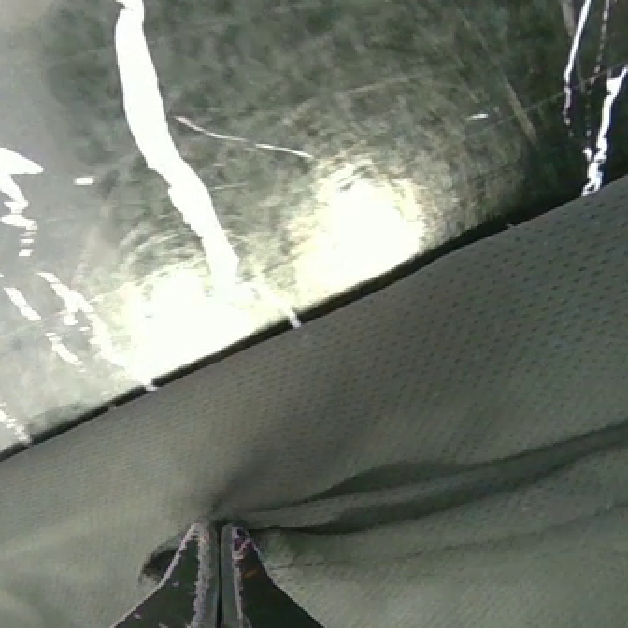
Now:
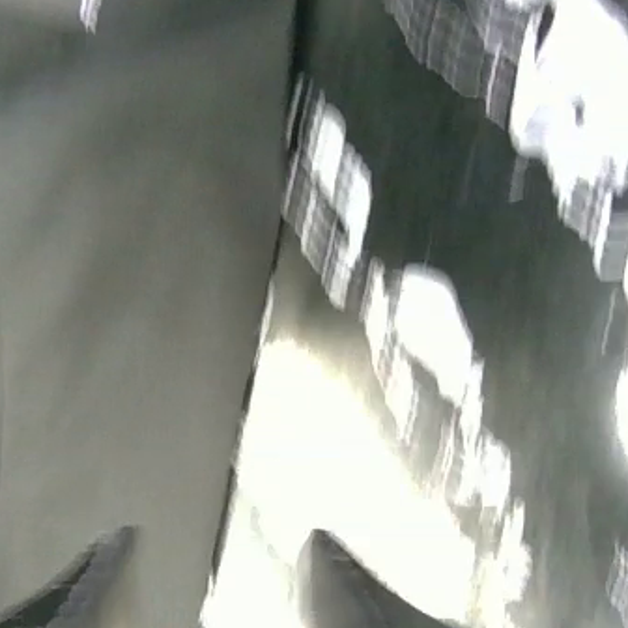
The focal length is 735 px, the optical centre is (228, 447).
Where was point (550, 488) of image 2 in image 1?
out of view
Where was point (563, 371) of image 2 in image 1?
out of view
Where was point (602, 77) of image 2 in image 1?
out of view
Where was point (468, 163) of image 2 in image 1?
out of view
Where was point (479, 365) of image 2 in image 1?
out of view
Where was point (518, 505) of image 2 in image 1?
out of view
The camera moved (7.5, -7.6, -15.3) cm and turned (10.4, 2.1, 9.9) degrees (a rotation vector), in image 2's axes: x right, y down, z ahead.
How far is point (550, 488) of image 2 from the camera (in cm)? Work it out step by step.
Same point in image 1: out of view, so can't triangulate
Estimated depth: about 18.3 cm
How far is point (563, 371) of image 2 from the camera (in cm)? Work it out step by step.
Same point in image 1: out of view, so can't triangulate
Estimated depth: about 16.8 cm
